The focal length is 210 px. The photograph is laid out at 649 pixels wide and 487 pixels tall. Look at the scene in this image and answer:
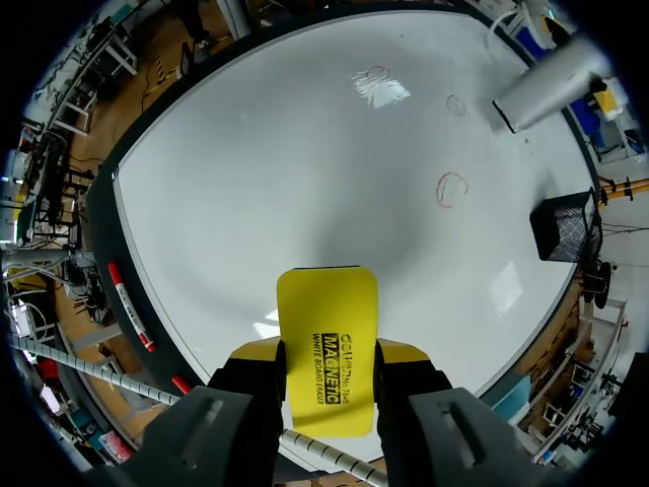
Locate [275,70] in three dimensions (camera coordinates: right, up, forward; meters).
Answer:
(-0.068, 0.221, 0.191)

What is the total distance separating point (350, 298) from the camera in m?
0.096

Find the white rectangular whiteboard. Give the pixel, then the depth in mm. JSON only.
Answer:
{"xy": [285, 163], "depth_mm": 191}

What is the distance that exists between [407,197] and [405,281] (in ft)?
0.262

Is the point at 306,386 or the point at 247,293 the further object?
the point at 247,293

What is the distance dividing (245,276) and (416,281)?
162mm

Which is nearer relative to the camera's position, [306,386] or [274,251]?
[306,386]

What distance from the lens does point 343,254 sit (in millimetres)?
191

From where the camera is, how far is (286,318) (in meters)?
0.095

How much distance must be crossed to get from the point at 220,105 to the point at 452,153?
0.277m

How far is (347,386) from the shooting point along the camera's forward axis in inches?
3.58

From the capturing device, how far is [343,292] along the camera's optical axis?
0.097 m

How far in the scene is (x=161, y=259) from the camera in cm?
19.2

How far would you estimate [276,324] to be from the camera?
7.52 inches

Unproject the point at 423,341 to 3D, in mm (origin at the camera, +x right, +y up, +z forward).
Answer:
(97, -96, 191)

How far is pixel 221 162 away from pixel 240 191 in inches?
1.71

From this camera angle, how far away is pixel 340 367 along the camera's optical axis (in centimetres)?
9.2
